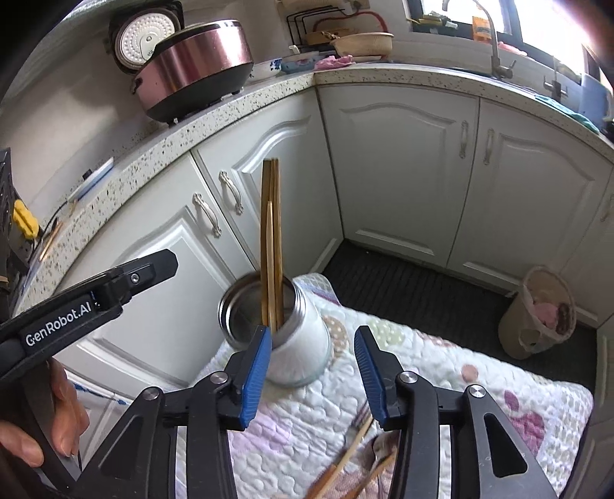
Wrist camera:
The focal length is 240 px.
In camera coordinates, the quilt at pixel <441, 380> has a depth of twenty-three centimetres.
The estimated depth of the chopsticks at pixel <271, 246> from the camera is twenty-one centimetres.
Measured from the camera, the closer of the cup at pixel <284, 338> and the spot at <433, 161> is the cup at pixel <284, 338>.
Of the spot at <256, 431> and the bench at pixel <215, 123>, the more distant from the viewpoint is the bench at pixel <215, 123>.
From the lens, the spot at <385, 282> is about ninety-two centimetres away.
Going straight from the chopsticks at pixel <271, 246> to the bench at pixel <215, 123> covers thirty centimetres.
